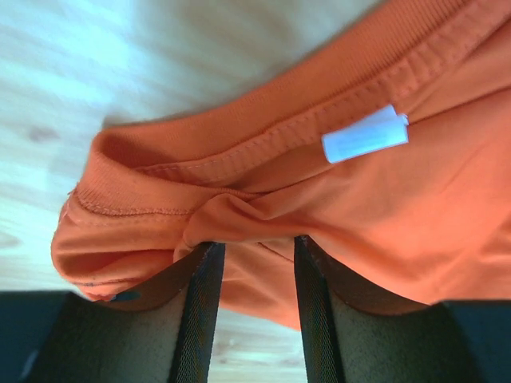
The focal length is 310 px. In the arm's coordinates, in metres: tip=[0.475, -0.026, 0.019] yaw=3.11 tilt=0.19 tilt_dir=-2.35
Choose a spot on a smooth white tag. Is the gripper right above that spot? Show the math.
Smooth white tag: at (365, 134)
Where the gripper would land: (258, 236)
Offset right in the image ≈ 0.036 m
Offset up in the image ≈ 0.058 m
Image right, in the arm's axes = (cos(yaw), sin(yaw)) = (cos(3.11), sin(3.11)) = (-1.000, 0.032)
Image up, in the arm's axes = (-sin(yaw), cos(yaw)) = (-0.032, -1.000)
Move = offset right × image right + offset up × image up = 0.036 × (-1.000, 0.032) + 0.058 × (-0.032, -1.000) = (-0.038, -0.057) m
Target = tip + move = (0.475, -0.026) + (-0.038, -0.057) = (0.437, -0.083) m
Distance to move = √((-0.038)² + (-0.057)²) = 0.069 m
Lined up (within 0.02 m)? 0.069 ≥ 0.02, so no
